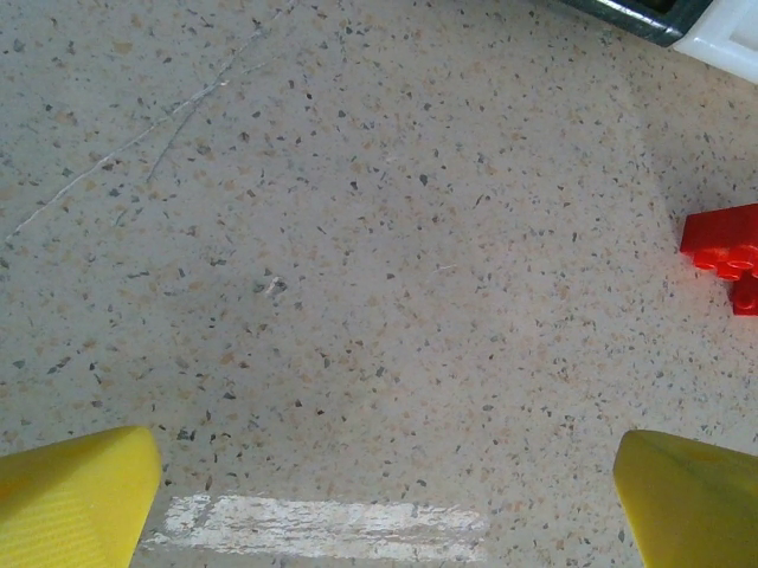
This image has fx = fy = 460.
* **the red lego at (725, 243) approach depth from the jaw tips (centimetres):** 11.8
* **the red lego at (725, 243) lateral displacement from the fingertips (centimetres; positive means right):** +14.6
